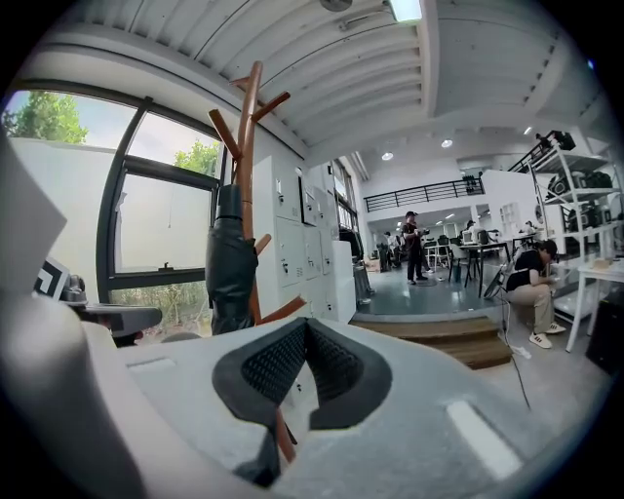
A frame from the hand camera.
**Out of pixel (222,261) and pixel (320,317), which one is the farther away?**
pixel (320,317)

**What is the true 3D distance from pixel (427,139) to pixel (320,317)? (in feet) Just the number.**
22.7

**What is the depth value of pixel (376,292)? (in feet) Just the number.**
8.5

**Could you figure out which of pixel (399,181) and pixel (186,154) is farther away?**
pixel (399,181)

